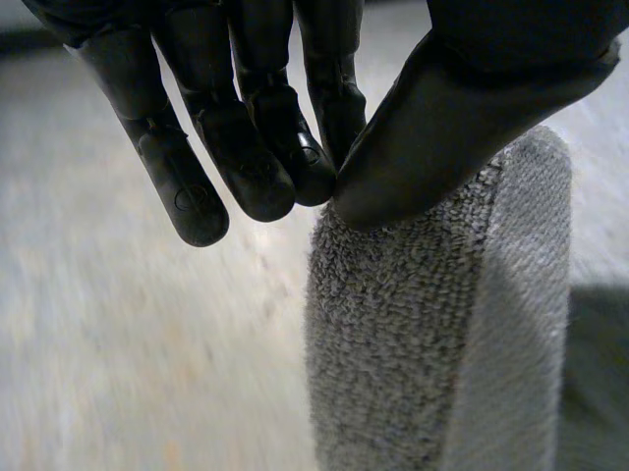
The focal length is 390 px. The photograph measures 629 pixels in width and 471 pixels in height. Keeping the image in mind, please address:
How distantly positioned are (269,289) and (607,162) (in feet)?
2.60

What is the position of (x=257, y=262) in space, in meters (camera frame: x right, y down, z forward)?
(-0.094, 0.039, 0.634)

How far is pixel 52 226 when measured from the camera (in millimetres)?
678

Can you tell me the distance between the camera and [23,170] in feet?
2.53

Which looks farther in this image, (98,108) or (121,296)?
(98,108)

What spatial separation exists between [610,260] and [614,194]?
19.0cm

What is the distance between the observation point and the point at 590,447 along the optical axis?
0.48 meters

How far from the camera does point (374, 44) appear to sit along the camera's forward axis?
45.66 inches

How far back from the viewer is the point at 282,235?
2.201ft

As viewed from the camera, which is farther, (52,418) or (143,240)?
(143,240)

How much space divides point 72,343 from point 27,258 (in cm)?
19.9

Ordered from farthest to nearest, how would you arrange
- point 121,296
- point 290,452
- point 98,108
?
point 98,108
point 121,296
point 290,452

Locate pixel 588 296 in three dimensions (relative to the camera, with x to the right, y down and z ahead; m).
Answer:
(0.446, 0.095, 0.624)

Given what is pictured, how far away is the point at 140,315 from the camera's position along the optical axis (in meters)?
0.57

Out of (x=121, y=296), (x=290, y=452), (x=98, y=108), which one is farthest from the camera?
(x=98, y=108)

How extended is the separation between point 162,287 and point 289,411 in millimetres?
275

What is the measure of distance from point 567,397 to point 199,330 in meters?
0.52

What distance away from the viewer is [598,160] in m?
0.84

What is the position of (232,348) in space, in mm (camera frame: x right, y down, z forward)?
(-116, 154, 536)

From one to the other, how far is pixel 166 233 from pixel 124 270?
0.09m

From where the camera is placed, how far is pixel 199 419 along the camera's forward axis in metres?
0.48

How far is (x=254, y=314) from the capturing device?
0.57m
